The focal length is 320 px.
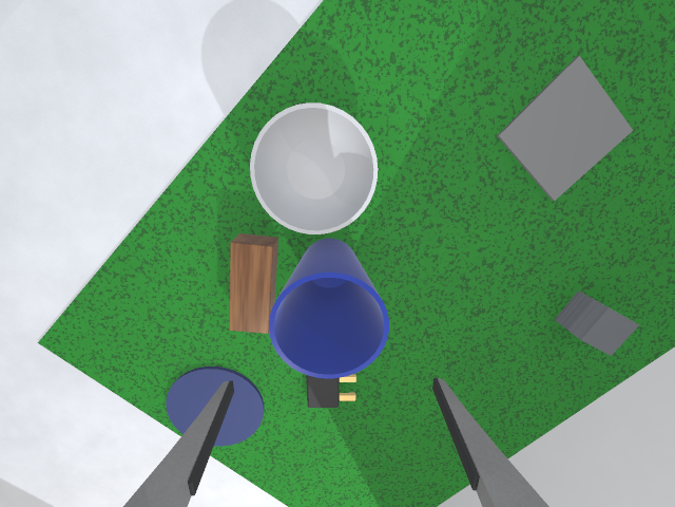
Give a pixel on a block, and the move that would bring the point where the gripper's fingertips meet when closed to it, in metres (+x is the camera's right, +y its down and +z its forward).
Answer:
(252, 282), offset (-0.067, -0.026, 0.135)

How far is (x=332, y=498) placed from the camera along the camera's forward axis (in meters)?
0.373

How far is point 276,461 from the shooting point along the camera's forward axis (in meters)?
0.353

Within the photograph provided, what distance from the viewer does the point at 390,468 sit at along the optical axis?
1.183 ft

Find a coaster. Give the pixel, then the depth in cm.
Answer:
[201, 389], 31.7 cm

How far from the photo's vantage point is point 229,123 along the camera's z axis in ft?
0.809

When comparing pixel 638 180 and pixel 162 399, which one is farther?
pixel 162 399

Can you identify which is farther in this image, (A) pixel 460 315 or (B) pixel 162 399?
(B) pixel 162 399

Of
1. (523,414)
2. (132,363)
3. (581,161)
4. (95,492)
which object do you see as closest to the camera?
(581,161)

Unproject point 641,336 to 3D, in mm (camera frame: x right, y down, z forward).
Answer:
(298, 81, 314)

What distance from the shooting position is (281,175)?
9.93 inches

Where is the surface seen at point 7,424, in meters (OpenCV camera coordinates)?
(-0.341, 0.176, 0.332)

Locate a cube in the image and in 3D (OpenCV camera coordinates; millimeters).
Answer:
[596,323], at (217, 59, 269)

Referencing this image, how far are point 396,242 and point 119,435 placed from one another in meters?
0.352

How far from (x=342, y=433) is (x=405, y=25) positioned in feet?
1.232

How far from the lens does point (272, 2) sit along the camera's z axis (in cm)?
22.5

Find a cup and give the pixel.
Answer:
[329, 314]

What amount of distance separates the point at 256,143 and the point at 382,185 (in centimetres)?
10.4

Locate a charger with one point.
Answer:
(327,391)

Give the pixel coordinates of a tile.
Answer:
[565, 129]

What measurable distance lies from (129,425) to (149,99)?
0.319 metres

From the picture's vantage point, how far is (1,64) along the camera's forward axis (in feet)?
0.763

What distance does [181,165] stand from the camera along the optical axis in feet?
0.843
